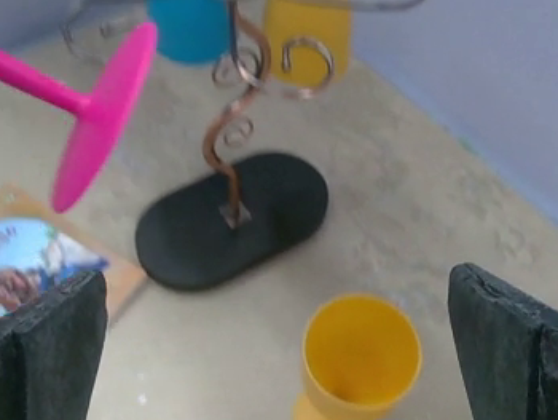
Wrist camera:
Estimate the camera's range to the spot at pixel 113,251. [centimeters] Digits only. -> 64.6
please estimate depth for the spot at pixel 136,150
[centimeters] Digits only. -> 73.4
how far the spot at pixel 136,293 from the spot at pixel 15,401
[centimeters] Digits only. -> 54.0
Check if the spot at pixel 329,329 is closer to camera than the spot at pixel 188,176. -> Yes.
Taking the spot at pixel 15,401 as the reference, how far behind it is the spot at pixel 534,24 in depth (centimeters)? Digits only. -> 53.6
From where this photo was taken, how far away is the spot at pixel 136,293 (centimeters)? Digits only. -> 62.5
